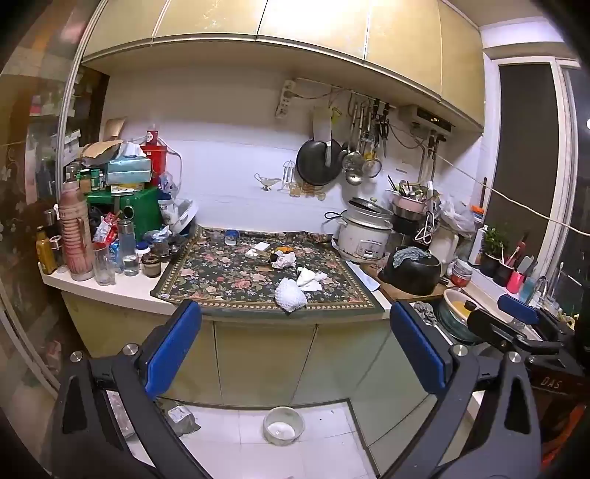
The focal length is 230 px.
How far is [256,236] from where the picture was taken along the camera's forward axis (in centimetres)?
111.7

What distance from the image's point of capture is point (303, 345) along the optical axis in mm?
735

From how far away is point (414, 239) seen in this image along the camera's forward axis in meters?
1.09

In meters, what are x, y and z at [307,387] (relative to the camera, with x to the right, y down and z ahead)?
(0.052, 0.684, 0.873)

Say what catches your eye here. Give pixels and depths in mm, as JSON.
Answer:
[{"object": "black pot", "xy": [413, 273], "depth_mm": 781}, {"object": "small white box", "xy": [258, 247], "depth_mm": 1007}, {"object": "rice cooker", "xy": [363, 232], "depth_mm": 966}, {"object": "bowl", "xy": [283, 426], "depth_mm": 843}, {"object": "floral cloth", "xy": [229, 273], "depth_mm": 782}, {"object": "crumpled paper", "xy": [284, 261], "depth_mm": 859}]

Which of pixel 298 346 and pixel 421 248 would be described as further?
pixel 421 248

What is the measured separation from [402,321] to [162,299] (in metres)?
0.66

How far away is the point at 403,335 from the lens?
0.10 m

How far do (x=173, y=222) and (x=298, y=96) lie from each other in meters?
0.76

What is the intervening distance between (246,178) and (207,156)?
0.22 meters

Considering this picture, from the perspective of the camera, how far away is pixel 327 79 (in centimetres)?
84.0

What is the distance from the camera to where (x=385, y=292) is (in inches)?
31.14

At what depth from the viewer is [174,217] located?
84.6 cm

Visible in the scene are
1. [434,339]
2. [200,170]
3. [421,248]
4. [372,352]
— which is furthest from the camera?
[421,248]

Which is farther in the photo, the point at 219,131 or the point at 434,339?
the point at 219,131

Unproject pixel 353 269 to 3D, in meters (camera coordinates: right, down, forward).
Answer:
(0.258, 0.140, 0.983)

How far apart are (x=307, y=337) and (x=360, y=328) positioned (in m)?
0.20

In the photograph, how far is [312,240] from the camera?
116.4 centimetres
